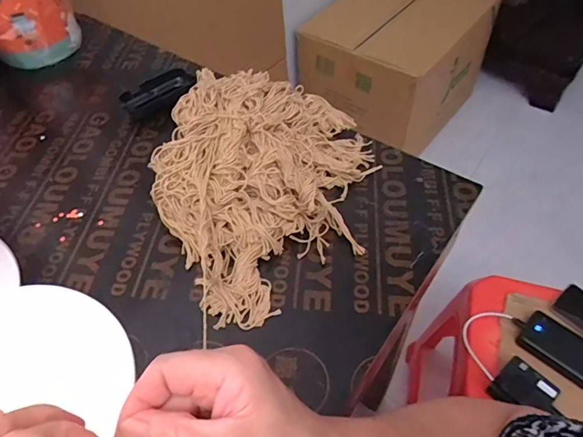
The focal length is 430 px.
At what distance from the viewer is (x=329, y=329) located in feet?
1.358

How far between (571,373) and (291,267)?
527mm

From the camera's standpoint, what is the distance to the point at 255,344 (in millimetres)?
407

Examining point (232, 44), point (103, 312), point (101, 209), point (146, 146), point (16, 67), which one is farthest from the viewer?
point (232, 44)

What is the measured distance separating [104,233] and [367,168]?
32.3cm

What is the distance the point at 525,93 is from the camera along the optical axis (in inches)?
83.71

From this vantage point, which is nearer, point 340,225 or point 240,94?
point 340,225

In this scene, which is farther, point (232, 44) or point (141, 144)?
point (232, 44)

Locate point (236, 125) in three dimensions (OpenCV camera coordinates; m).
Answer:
(-0.068, -0.115, 0.533)

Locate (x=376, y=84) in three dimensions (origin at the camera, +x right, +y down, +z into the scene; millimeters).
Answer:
(281, -445, 1436)

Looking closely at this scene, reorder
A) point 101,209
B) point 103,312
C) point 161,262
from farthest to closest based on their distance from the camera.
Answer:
point 101,209
point 161,262
point 103,312

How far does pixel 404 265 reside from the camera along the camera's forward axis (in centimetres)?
45.0

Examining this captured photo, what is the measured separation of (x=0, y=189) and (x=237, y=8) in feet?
4.238

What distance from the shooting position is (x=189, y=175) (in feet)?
1.573

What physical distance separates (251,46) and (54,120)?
118.5 cm

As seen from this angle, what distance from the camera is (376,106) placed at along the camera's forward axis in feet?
5.015

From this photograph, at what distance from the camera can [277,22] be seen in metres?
1.503

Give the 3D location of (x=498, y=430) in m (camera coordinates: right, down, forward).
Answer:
(0.157, 0.161, 0.327)

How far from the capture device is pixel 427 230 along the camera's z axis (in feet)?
1.583

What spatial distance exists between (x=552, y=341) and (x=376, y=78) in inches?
37.45

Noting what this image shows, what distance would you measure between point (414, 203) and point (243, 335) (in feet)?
0.807

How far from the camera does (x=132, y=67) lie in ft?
2.337
